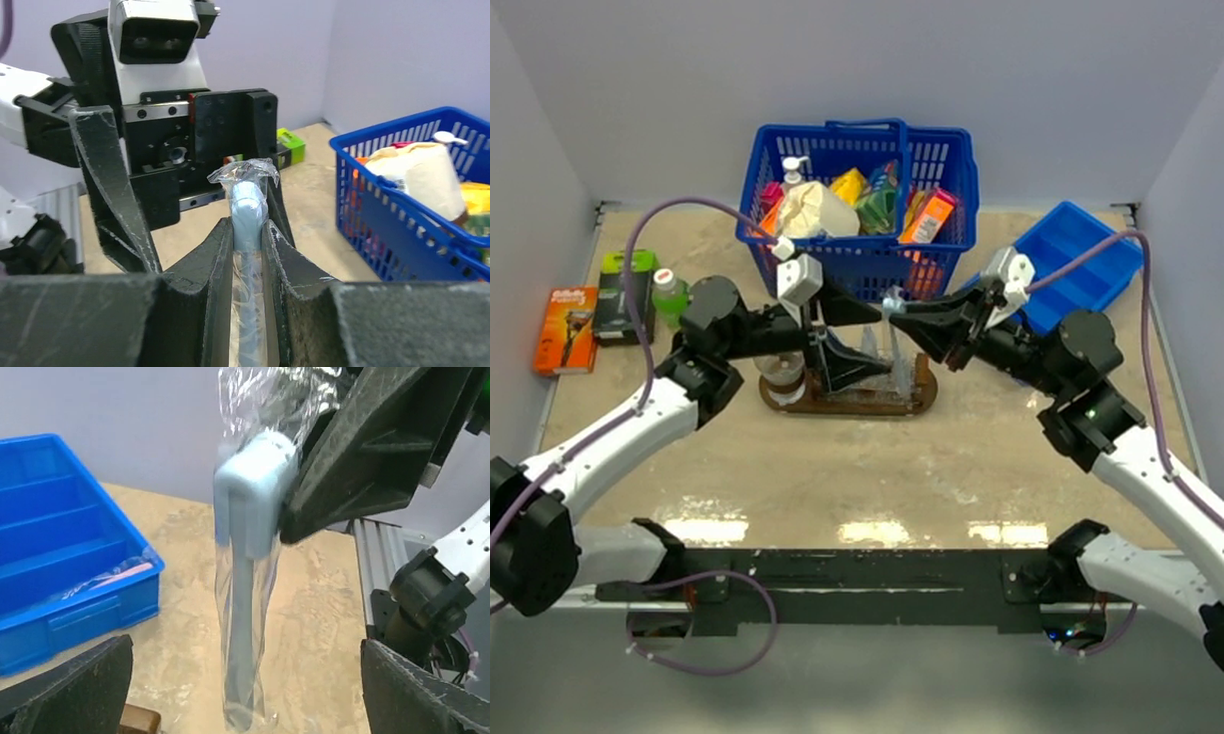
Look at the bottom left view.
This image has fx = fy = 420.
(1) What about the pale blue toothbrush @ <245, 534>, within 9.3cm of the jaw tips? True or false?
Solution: True.
